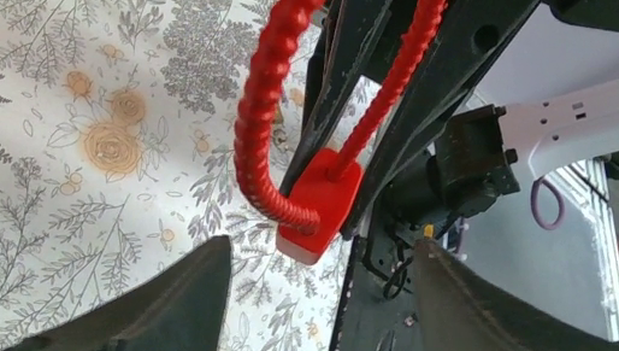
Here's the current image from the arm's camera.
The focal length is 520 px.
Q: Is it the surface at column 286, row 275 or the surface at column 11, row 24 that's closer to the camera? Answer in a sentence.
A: Checking the surface at column 286, row 275 against the surface at column 11, row 24, the one with less depth is the surface at column 11, row 24.
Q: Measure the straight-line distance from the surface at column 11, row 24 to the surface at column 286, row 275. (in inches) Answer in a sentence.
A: A straight line from the surface at column 11, row 24 to the surface at column 286, row 275 would be 11.2 inches long.
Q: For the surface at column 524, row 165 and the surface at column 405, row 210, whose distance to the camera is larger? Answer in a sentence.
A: Comparing the surface at column 405, row 210 and the surface at column 524, row 165, the more distant object is the surface at column 405, row 210.
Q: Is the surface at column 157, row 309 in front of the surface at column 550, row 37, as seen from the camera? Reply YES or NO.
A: YES
